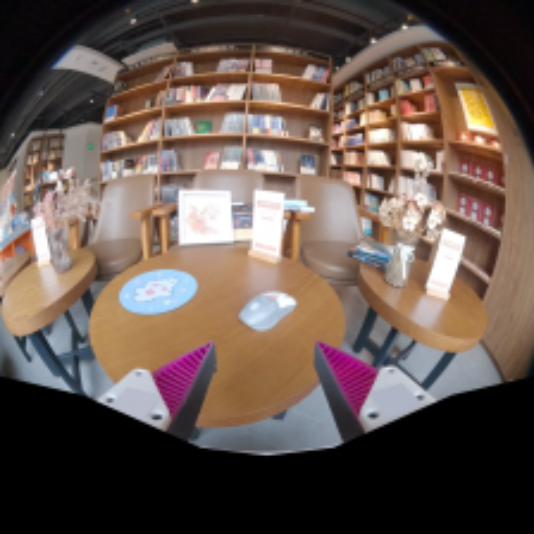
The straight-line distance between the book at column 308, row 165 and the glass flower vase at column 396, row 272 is 1.857 meters.
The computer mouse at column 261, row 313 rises 0.038 meters from the work surface.
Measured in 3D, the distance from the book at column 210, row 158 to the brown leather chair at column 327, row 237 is 1.573 meters.
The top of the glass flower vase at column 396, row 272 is 0.146 meters above the work surface.
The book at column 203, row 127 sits 1.767 meters from the camera.
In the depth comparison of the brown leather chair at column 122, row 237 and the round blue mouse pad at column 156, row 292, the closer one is the round blue mouse pad.
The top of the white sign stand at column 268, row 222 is 0.195 meters above the work surface.
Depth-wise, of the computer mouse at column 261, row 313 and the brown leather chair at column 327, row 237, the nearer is the computer mouse.
